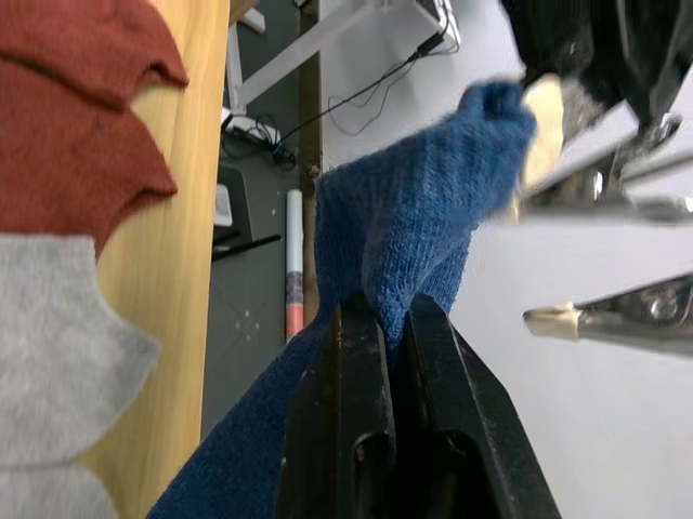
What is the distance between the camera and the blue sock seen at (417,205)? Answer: Approximately 77 millimeters.
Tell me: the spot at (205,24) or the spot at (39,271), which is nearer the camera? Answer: The spot at (39,271).
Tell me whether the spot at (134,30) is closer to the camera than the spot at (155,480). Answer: No.
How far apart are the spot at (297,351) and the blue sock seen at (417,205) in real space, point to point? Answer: Approximately 55 millimeters.
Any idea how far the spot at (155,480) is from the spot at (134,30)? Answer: Approximately 250 millimeters.
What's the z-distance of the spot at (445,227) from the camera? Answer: Approximately 79 millimeters.
